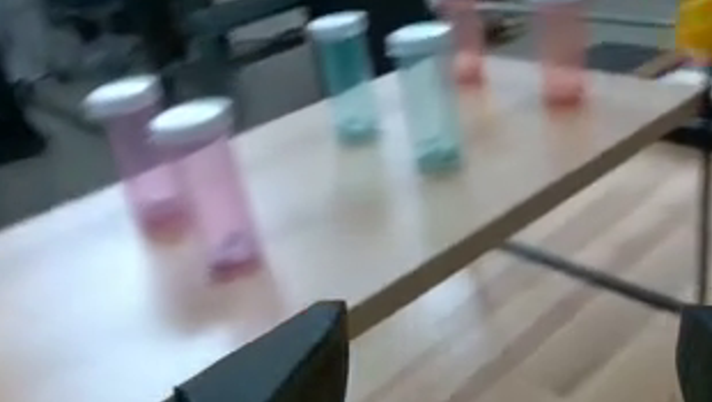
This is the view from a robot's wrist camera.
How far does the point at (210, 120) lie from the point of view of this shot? It's about 0.268 metres away.
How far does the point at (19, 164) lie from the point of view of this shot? It's about 3.424 metres away.
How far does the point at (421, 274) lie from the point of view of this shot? It's about 0.267 metres away.
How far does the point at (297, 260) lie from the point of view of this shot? It's about 0.285 metres away.
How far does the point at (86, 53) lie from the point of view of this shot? It's about 4.196 metres away.
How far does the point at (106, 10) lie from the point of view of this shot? It's about 4.049 metres away.
